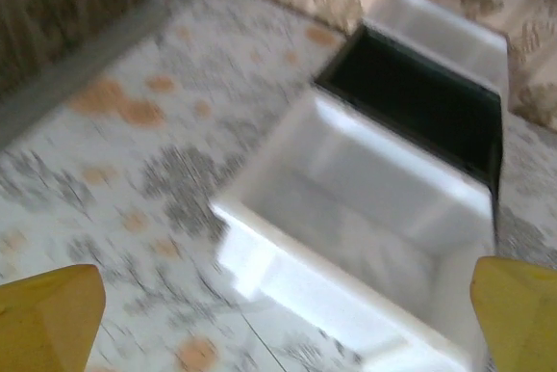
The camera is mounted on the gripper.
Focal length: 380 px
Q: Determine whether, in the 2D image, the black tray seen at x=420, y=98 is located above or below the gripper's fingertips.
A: above
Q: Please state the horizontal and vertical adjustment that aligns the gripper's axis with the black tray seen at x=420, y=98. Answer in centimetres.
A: right by 11 cm / down by 3 cm
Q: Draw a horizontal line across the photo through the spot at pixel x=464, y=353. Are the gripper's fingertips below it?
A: no
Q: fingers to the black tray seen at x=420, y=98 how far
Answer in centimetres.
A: 25 cm
